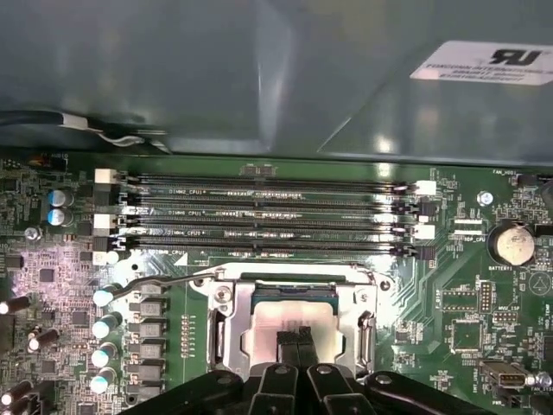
* **distance from camera to the point at (x=183, y=231) (centimeters):** 17.0
* **the motherboard at (x=457, y=285)–the point at (x=389, y=152) distance (centimeters):** 8.1
